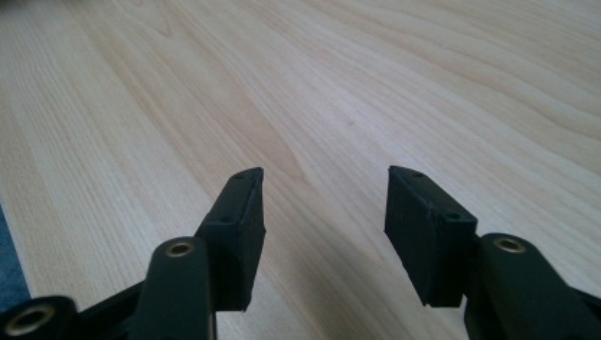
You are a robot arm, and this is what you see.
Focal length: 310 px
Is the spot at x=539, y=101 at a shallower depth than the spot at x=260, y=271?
no
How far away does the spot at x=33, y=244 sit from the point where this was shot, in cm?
14.5cm
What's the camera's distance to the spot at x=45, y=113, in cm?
18.5cm
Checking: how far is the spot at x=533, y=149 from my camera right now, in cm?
14.1cm
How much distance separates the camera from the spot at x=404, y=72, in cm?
17.0cm
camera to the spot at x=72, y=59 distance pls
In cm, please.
20.6cm
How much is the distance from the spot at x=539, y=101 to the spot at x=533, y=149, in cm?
2.9cm
